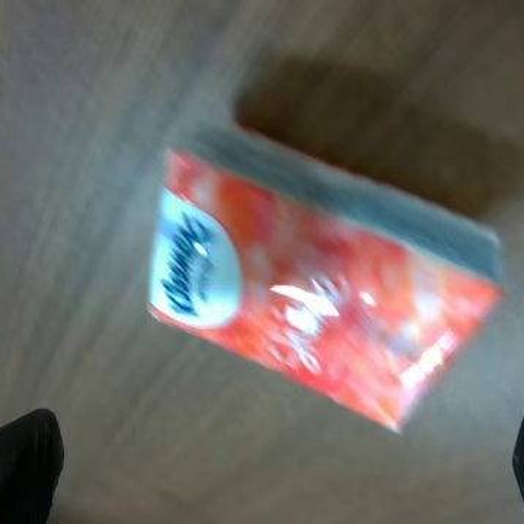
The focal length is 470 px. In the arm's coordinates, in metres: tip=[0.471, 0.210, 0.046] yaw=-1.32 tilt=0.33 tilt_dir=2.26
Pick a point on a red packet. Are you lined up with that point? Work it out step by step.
Red packet: at (319, 271)
Where the gripper would land: (315, 360)
Error right in the picture ≈ 0.000 m
Error up in the picture ≈ 0.025 m
Picture right, in the arm's axes = (cos(yaw), sin(yaw)) = (cos(-1.32), sin(-1.32)) = (0.248, -0.969)
Picture up, in the arm's axes = (-sin(yaw), cos(yaw)) = (0.969, 0.248)
Move = error right × picture right + error up × picture up = 0.000 × (0.248, -0.969) + 0.025 × (0.969, 0.248) = (0.024, 0.006) m
New position = tip + move = (0.471, 0.210) + (0.024, 0.006) = (0.495, 0.216) m
Distance to move = √(0.024² + 0.006²) = 0.025 m
Lined up (within 0.02 m)? 0.025 ≥ 0.02, so no
